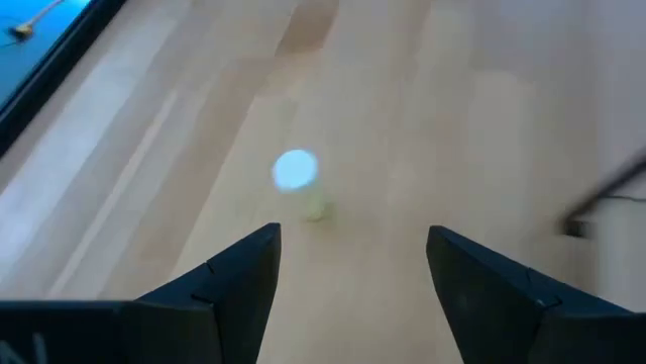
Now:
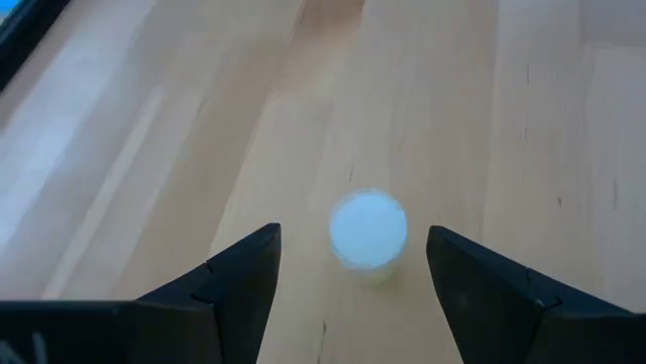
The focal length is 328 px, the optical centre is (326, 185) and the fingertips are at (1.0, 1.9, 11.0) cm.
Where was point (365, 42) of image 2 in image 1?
[326, 60]
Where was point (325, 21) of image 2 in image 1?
[299, 44]
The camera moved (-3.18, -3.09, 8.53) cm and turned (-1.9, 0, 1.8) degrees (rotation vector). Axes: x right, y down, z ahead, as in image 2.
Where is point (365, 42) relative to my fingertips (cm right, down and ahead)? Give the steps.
In image 1: (326, 60)
Lens distortion: small
Corrected for the turn = (326, 60) rotated by (1.9, 0, -1.8) degrees = (322, 47)
Parallax in x = 322 - 365 = -43 px
Pixels from centre = 322 - 326 = -4 px
Depth = (focal length * move right - pixels from centre * move ahead) / parallax = (328 * (-3.18) - (-4) * 8.53) / (-43) = (-1043.04 - (-34.12)) / (-43) = -1008.92 / (-43) = 23.5 cm
Right of the camera = (x - centre x) * depth / focal length = (365 - 326) * 23.5 / 328 = 2.8 cm
Down from the camera = (y - centre y) * depth / focal length = (42 - 185) * 23.5 / 328 = -10.2 cm
Offset = (right, down, depth) - fingertips = (2.8, -10.2, 23.5) - (1.0, 1.9, 11.0) = (1.8, -12.1, 12.5) cm
Between the fingers? no
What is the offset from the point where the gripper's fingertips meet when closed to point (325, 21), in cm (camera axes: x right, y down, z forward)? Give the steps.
In image 1: (299, 44)
Lens distortion: small
Corrected for the turn = (299, 44) rotated by (1.9, 0, -1.8) degrees = (294, 32)
Parallax in x = 294 - 325 = -31 px
Pixels from centre = 294 - 326 = -32 px
Depth = (focal length * move right - pixels from centre * move ahead) / parallax = (328 * (-3.18) - (-32) * 8.53) / (-31) = (-1043.04 - (-272.96)) / (-31) = -770.08 / (-31) = 24.8 cm
Right of the camera = (x - centre x) * depth / focal length = (325 - 326) * 24.8 / 328 = -0.1 cm
Down from the camera = (y - centre y) * depth / focal length = (21 - 185) * 24.8 / 328 = -12.4 cm
Offset = (right, down, depth) - fingertips = (-0.1, -12.4, 24.8) - (1.0, 1.9, 11.0) = (-1.1, -14.3, 13.8) cm
Between the fingers? no
